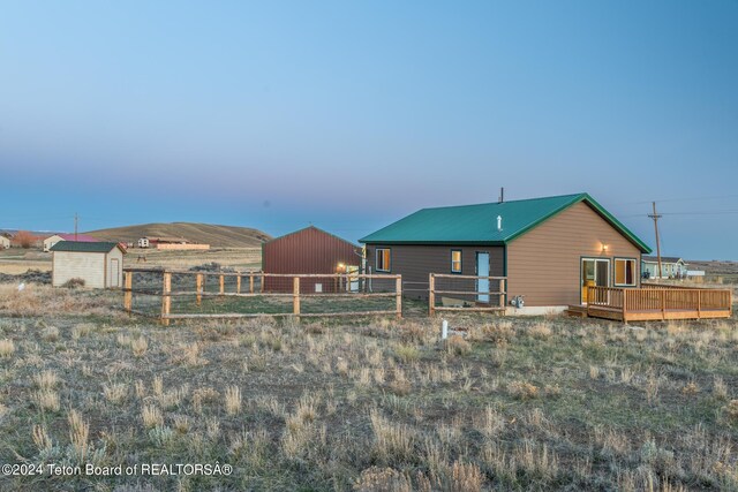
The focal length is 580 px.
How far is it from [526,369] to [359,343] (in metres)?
4.32

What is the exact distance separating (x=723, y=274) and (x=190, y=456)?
8220 cm

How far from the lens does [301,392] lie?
9.45 meters

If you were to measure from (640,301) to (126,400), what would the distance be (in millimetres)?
19021

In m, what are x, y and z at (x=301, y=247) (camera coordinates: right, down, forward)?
(-3.99, 0.07, 34.06)

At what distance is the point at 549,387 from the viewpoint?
9.60 m

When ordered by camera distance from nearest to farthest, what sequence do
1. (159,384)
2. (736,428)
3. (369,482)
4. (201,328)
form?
(369,482), (736,428), (159,384), (201,328)

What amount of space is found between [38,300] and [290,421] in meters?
20.5

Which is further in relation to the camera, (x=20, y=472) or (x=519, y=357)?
(x=519, y=357)

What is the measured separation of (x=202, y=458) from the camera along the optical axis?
634 cm

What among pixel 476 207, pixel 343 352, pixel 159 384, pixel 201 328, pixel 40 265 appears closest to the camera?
pixel 159 384

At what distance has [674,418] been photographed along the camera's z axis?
321 inches

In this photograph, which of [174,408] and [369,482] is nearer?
[369,482]

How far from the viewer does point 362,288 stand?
3403 cm

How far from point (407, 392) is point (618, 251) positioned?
19501 millimetres

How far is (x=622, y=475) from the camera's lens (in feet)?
19.6

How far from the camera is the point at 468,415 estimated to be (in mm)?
8180

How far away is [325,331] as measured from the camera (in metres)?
16.6

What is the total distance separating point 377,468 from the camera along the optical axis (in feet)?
19.4

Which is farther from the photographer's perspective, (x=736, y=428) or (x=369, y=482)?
(x=736, y=428)

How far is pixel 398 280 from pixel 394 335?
4483 millimetres

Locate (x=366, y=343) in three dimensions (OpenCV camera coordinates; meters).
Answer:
(-0.07, 2.41, 14.19)

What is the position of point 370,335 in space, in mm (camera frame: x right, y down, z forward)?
(48, 2509, 16078)
